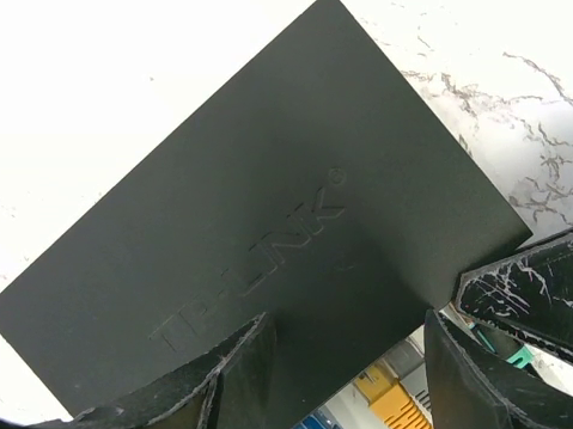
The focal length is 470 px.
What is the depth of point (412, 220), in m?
0.15
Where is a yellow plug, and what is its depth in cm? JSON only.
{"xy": [395, 406], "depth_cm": 16.1}
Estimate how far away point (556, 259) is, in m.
0.13
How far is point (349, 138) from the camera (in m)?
0.15
